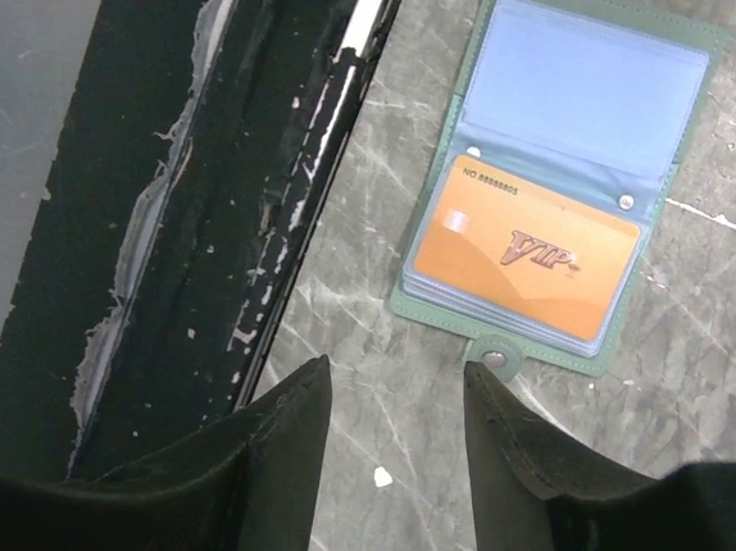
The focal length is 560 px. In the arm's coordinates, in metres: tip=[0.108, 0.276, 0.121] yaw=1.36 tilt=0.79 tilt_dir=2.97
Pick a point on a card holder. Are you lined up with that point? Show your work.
Card holder: at (584, 76)
Spot straight below the gripper: (414, 324)
Error right in the picture ≈ 0.073 m
Error up in the picture ≈ 0.109 m
Picture right, in the arm's axes = (cos(yaw), sin(yaw)) = (cos(1.36), sin(1.36)) = (0.209, 0.978)
Picture up, in the arm's axes = (-sin(yaw), cos(yaw)) = (-0.978, 0.209)
Move = error right × picture right + error up × picture up = 0.073 × (0.209, 0.978) + 0.109 × (-0.978, 0.209) = (-0.091, 0.094) m
New position = tip + move = (0.108, 0.276) + (-0.091, 0.094) = (0.017, 0.370) m
Distance to move = √((-0.091)² + 0.094²) = 0.131 m
Lined up (within 0.02 m)? 0.131 ≥ 0.02, so no
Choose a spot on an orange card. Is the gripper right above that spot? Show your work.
Orange card: at (519, 244)
Spot straight below the gripper: (414, 324)
Error right in the picture ≈ 0.046 m
Error up in the picture ≈ 0.037 m
Picture right, in the arm's axes = (cos(yaw), sin(yaw)) = (cos(1.36), sin(1.36)) = (0.209, 0.978)
Picture up, in the arm's axes = (-sin(yaw), cos(yaw)) = (-0.978, 0.209)
Move = error right × picture right + error up × picture up = 0.046 × (0.209, 0.978) + 0.037 × (-0.978, 0.209) = (-0.027, 0.053) m
New position = tip + move = (0.108, 0.276) + (-0.027, 0.053) = (0.081, 0.329) m
Distance to move = √((-0.027)² + 0.053²) = 0.059 m
Lined up (within 0.02 m)? 0.059 ≥ 0.02, so no
